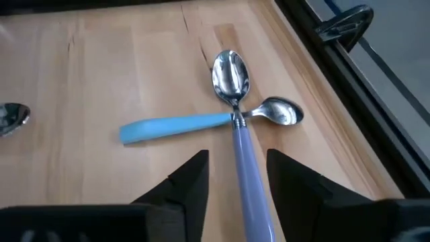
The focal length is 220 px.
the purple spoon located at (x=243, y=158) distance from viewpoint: 16.0 centimetres.
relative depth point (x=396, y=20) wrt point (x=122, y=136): 162.3 centimetres.
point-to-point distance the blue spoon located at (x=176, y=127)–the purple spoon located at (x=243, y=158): 5.6 centimetres.
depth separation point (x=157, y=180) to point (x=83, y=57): 4.9 centimetres.
